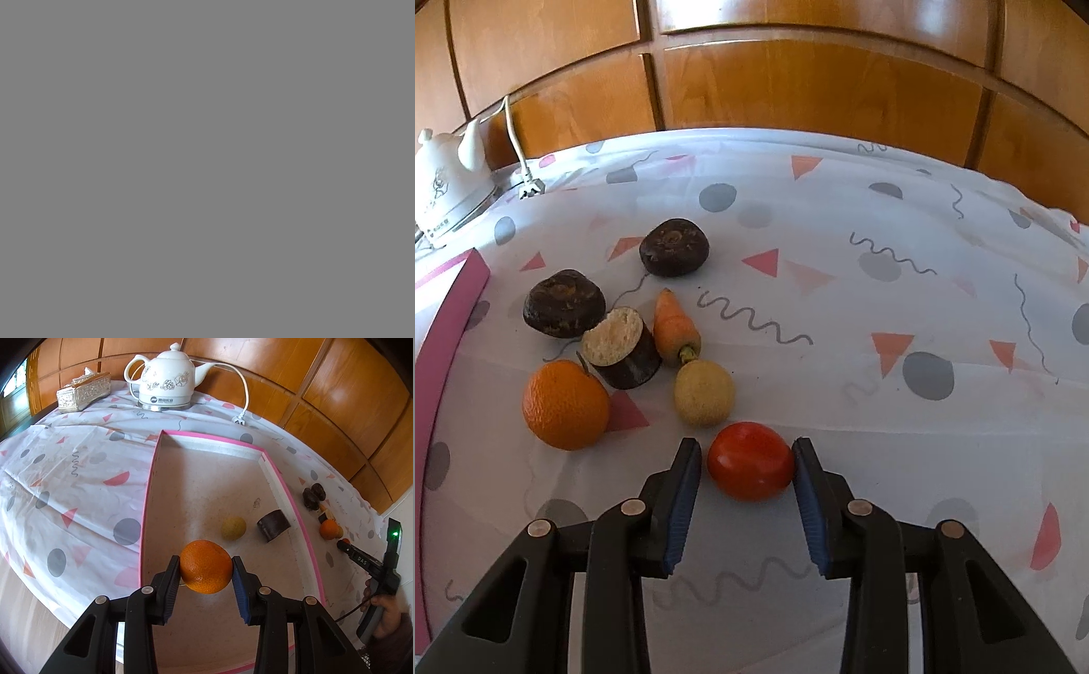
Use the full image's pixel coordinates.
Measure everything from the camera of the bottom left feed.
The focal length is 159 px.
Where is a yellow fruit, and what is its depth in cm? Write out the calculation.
Location: (234, 528)
Edge pixels: (221, 528), (246, 528)
Size in pixels = 246 - 221 = 25 px
True size ≈ 2.6 cm
Depth = focal length · true size / size in pixels = 159 · 2.6 / 25 = 16.5 cm
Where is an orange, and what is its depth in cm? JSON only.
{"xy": [206, 567], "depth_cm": 10.2}
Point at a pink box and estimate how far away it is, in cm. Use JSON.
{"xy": [289, 499], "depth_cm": 20.5}
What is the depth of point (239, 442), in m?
0.25
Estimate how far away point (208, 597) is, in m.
0.14
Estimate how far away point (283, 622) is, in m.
0.05
